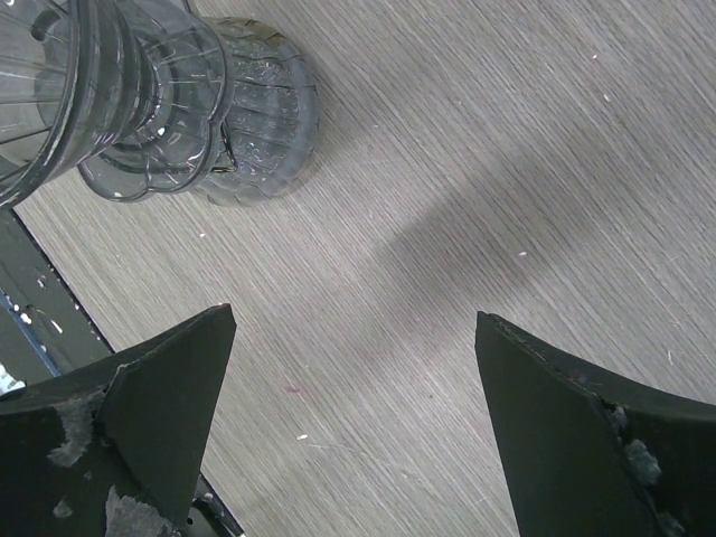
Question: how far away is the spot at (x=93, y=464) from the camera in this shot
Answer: The scene depth at the spot at (x=93, y=464) is 7.3 centimetres.

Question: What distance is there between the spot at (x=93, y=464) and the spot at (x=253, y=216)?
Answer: The spot at (x=93, y=464) and the spot at (x=253, y=216) sit about 23.1 centimetres from each other.

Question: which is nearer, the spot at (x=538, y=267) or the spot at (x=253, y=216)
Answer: Of the spot at (x=538, y=267) and the spot at (x=253, y=216), the camera is closer to the spot at (x=538, y=267).

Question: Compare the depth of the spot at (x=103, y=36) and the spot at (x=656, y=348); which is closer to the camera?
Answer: Of the spot at (x=103, y=36) and the spot at (x=656, y=348), the shallower in depth is the spot at (x=103, y=36).

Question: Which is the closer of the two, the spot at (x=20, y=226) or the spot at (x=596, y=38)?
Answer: The spot at (x=20, y=226) and the spot at (x=596, y=38) differ in depth, and the closer of them is the spot at (x=596, y=38).

